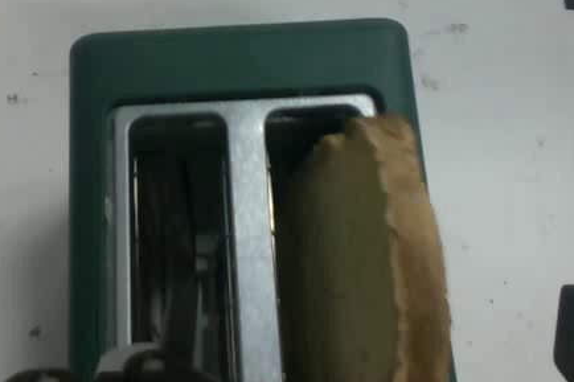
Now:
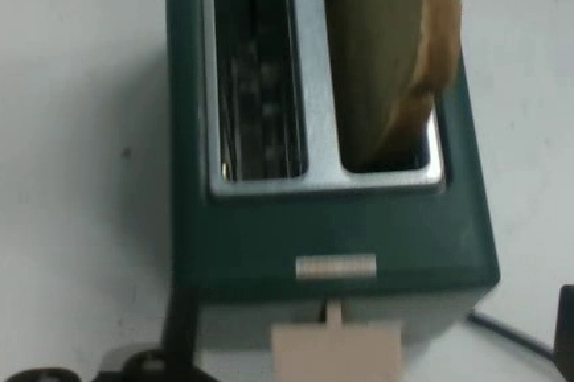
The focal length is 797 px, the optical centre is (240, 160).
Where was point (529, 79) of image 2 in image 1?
[511, 242]
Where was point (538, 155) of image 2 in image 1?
[522, 337]
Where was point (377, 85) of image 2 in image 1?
[340, 362]
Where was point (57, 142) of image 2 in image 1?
out of view
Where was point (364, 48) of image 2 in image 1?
[322, 294]
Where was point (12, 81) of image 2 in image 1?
out of view
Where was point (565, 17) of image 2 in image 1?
[551, 166]
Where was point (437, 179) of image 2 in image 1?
out of view
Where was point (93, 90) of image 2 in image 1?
out of view
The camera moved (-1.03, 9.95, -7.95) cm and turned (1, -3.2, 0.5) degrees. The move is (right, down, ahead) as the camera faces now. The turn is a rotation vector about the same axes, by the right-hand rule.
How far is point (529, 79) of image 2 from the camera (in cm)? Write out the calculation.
Match in image 1: (511, 242)
Lens distortion: small
With the camera's turn undone = (511, 242) rotated by (-1, 3.2, -0.5) degrees = (563, 255)
Parallax in y = 255 - 79 = 176 px
Pixels from centre = 255 - 160 = 95 px
Depth = (focal length * move down - pixels from centre * move ahead) / parallax = (797 * 9.95 - 95 * (-7.95)) / 176 = (7930.15 - (-755.25)) / 176 = 8685.4 / 176 = 49.3 cm
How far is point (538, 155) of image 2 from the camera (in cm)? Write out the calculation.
Match in image 1: (522, 337)
Lens distortion: small
With the camera's turn undone = (522, 337) rotated by (-1, 3.2, -0.5) degrees = (576, 353)
Parallax in y = 353 - 155 = 198 px
Pixels from centre = 353 - 160 = 193 px
Depth = (focal length * move down - pixels from centre * move ahead) / parallax = (797 * 9.95 - 193 * (-7.95)) / 198 = (7930.15 - (-1534.35)) / 198 = 9464.5 / 198 = 47.8 cm
